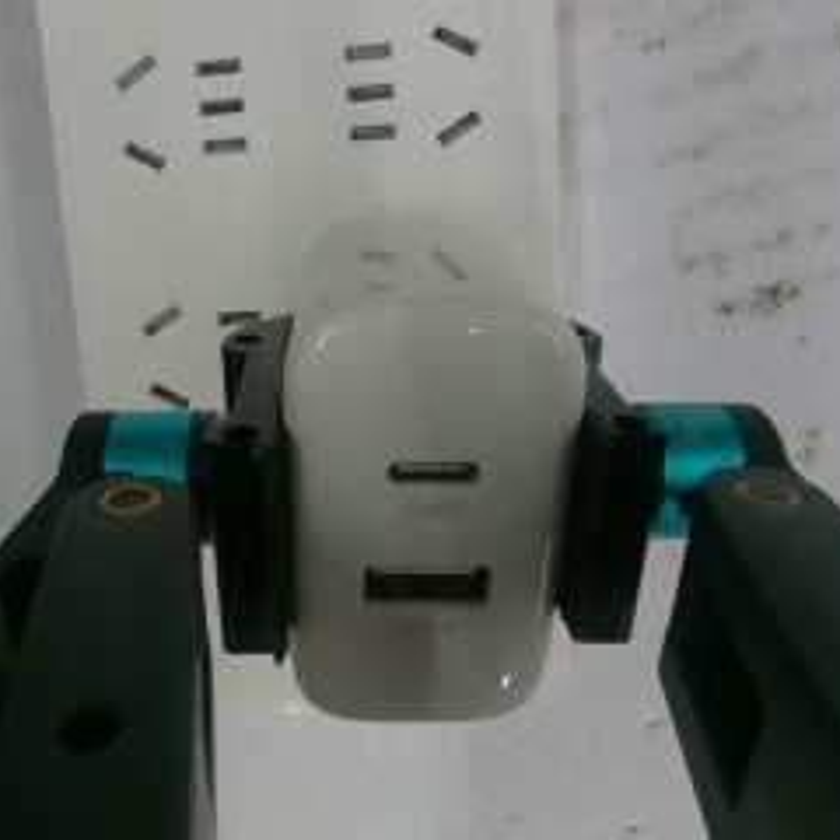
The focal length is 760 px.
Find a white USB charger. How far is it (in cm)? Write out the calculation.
Location: (428, 509)
Edge pixels: (295, 470), (568, 470)
Size in the image = 568 - 295 = 273 px
Real size ≈ 3.2 cm
Depth = focal length * real size / size in the image = 760 * 3.2 / 273 = 8.9 cm
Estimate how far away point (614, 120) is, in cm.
14.9
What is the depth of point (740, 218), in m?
0.150
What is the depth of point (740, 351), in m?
0.155
